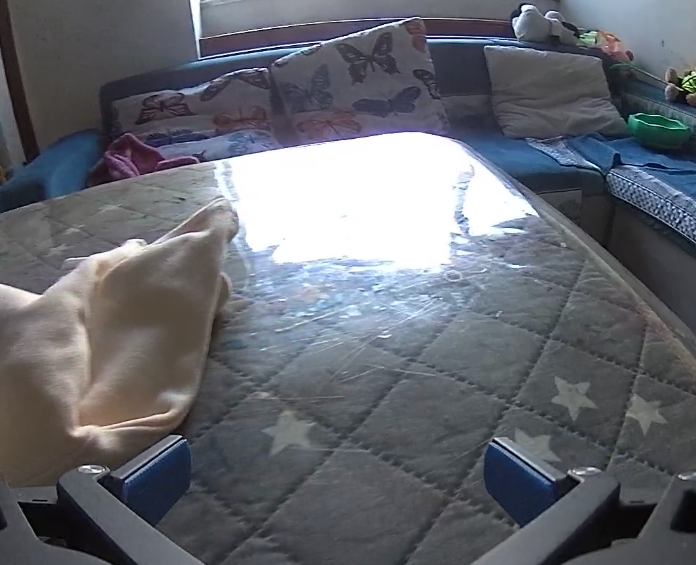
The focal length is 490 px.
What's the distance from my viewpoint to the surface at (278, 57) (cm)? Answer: Approx. 174 centimetres.
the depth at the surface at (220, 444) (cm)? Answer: Approx. 19 centimetres.
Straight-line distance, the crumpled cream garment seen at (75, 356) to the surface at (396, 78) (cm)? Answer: Approx. 175 centimetres.
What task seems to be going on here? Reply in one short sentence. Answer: The gripper seems to be about to handle or fold a crumpled cloth on the table.
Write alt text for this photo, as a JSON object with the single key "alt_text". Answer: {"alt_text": "An open gripper over a table with a quilted star-patterned cover, with a crumpled cream cloth on the left and a blue sofa behind."}
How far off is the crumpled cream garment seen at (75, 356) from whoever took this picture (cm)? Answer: Approx. 18 centimetres.
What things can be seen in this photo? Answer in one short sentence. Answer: A crumpled cream cloth on a covered table, a blue sofa with cushions, a pink cloth, a green bowl, some soft toys and two gripper fingers are in view.
